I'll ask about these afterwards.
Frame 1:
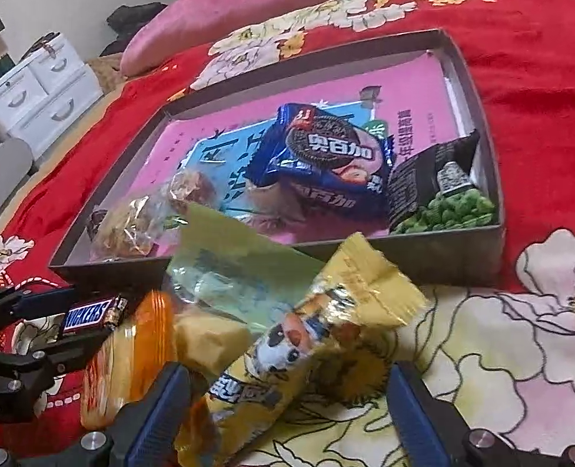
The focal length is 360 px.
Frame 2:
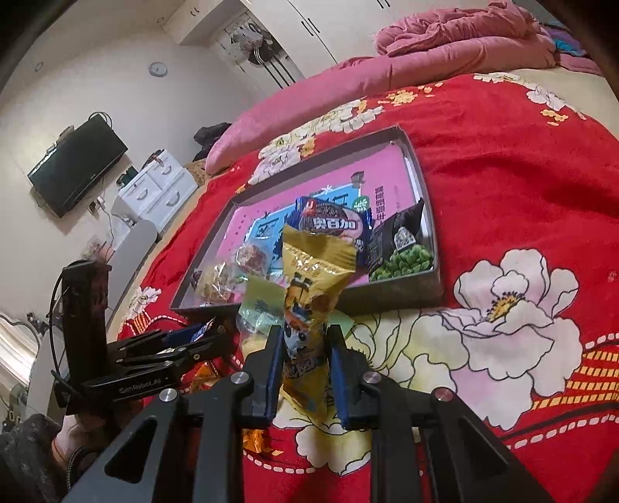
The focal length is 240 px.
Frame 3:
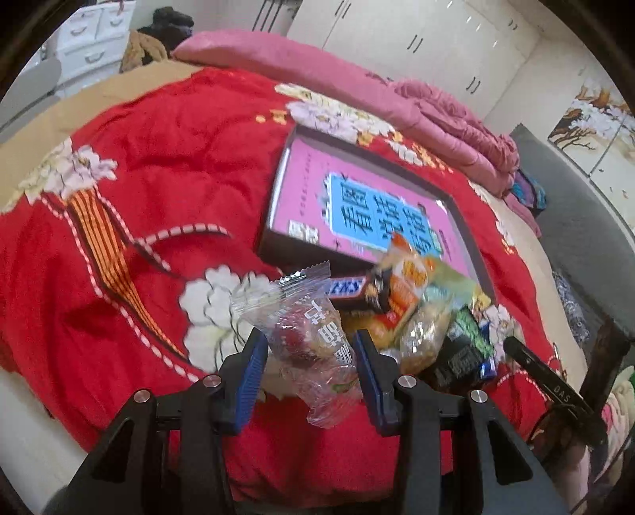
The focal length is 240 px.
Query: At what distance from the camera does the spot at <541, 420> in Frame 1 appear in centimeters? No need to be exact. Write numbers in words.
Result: eight centimetres
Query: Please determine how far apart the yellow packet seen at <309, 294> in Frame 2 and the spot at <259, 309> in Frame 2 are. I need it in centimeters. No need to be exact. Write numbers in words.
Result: nine centimetres
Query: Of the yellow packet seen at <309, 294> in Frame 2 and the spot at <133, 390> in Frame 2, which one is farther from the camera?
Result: the spot at <133, 390> in Frame 2
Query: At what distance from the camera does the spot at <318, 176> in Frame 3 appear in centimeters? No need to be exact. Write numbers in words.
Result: twenty-nine centimetres
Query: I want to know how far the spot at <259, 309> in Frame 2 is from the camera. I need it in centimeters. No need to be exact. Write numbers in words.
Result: eighteen centimetres
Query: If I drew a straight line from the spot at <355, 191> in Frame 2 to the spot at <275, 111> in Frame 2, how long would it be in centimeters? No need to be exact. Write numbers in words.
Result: fifty-six centimetres
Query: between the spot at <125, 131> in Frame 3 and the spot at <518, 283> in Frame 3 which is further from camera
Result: the spot at <518, 283> in Frame 3
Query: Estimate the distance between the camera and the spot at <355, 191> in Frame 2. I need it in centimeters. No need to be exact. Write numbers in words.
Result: twenty-five centimetres
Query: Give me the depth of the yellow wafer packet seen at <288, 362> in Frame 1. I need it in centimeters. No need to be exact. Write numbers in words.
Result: twelve centimetres
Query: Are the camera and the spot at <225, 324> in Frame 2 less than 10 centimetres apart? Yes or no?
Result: no
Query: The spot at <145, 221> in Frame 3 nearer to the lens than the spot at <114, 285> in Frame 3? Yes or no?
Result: no
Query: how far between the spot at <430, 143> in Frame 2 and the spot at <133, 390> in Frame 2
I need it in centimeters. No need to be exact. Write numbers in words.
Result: thirty-seven centimetres
